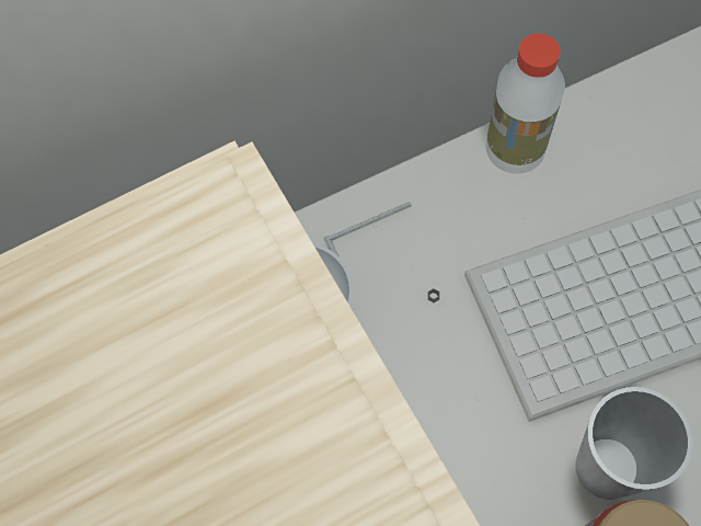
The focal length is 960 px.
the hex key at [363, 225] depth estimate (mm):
809
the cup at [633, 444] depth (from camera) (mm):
717
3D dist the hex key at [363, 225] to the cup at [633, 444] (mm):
276
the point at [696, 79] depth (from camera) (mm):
860
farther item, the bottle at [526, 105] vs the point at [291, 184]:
point at [291, 184]
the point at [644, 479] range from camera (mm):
692
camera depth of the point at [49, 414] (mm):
283
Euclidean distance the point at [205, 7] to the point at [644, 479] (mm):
491
